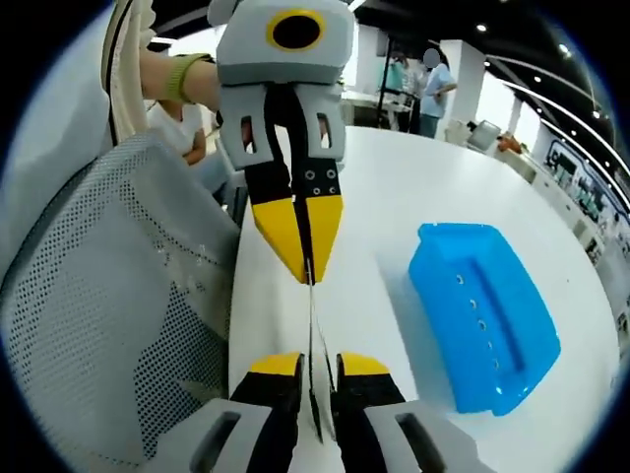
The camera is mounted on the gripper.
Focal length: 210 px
When the tweezers at (313, 335) and the point at (220, 262) are compared by camera distance, the farther is the point at (220, 262).
The real-world distance between the tweezers at (313, 335) and the point at (306, 77) is approximately 178 mm.
Relative to the camera, the point at (311, 132) sits at a depth of 104 mm.
